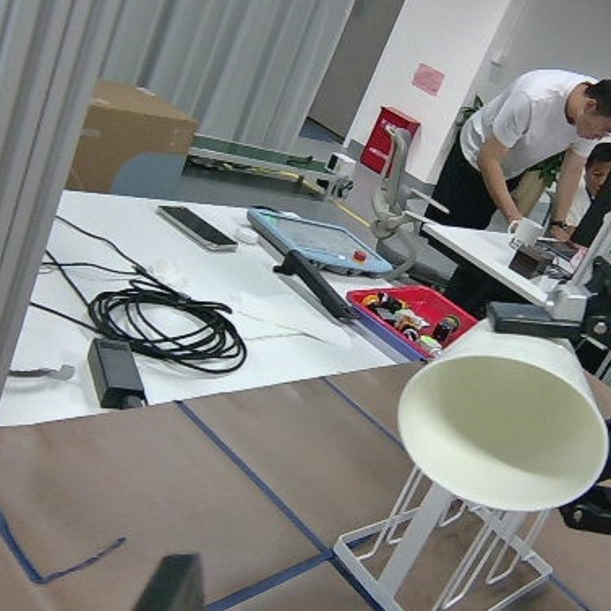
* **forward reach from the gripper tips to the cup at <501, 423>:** 17 cm.
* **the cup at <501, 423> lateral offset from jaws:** 4 cm to the right.
